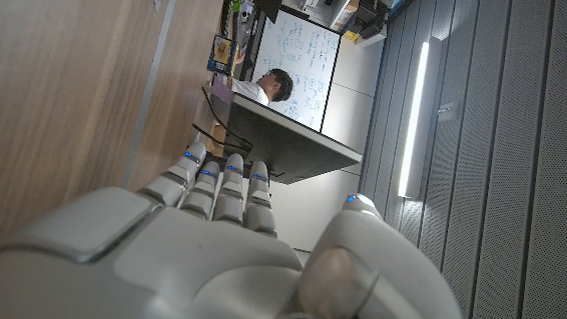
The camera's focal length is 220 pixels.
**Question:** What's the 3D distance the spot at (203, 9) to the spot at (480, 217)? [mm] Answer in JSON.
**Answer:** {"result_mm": 1645}

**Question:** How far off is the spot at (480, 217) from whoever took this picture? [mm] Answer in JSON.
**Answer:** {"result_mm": 1304}

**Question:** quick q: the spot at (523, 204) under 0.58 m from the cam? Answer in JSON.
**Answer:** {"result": false}

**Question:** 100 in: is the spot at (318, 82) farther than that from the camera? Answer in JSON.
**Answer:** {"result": false}

